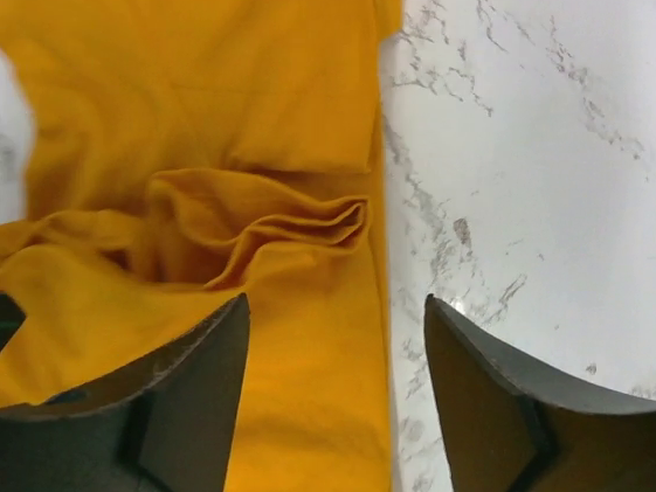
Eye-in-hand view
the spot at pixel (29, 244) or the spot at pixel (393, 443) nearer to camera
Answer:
spot at pixel (29, 244)
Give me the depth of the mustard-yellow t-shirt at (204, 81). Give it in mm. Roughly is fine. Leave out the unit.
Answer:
221
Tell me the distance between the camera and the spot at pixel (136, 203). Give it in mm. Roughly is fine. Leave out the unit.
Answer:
223
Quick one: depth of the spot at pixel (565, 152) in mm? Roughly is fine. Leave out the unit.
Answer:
225
